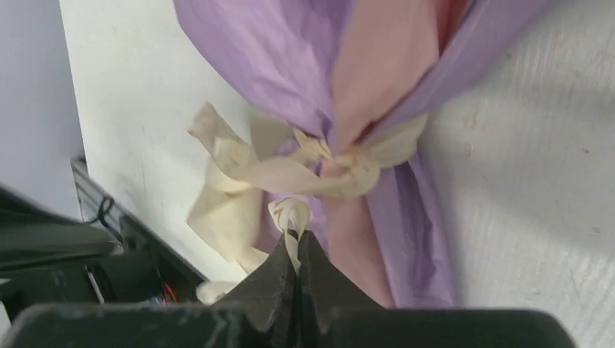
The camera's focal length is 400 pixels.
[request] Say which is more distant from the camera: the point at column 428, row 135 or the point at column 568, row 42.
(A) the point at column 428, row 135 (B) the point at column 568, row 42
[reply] A
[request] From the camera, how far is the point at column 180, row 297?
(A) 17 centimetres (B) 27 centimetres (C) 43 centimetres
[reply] C
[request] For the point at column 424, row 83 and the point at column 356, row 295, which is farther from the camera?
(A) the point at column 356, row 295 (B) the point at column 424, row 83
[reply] B
